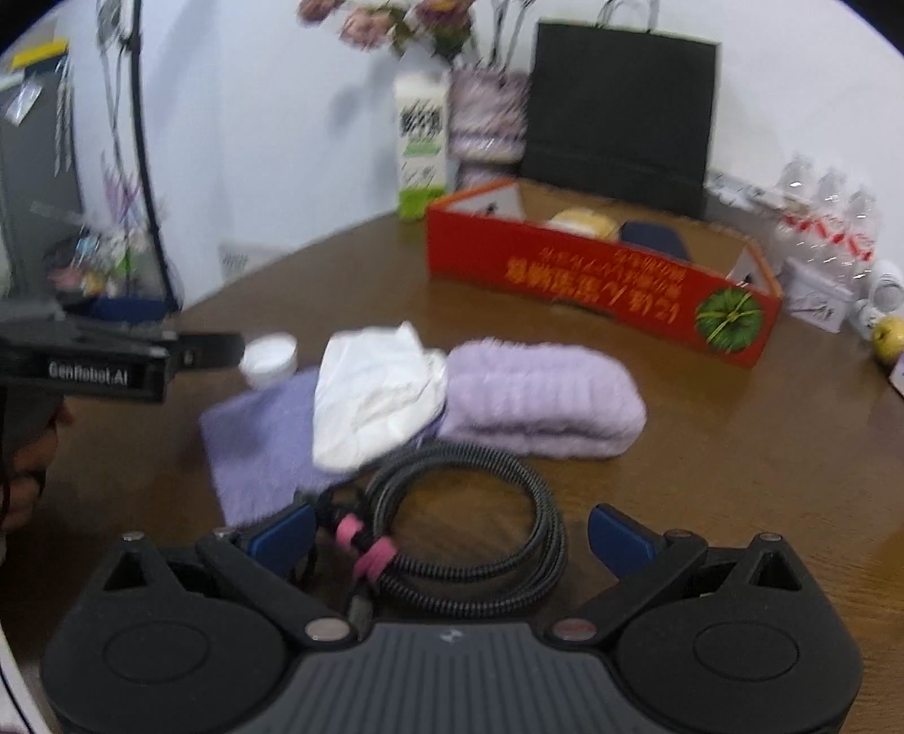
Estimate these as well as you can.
Input: Find the true width of the purple towel near (557, 401).
a) 2 inches
b) 1 inch
c) 4 inches
d) 8 inches
Output: a
Input: I want to know how far the black paper bag is from the camera.
a) 16 inches
b) 30 inches
c) 8 inches
Output: a
Input: hey which is further back, the box near (720, 304) or the purple towel near (557, 401)
a) the purple towel
b) the box
Output: b
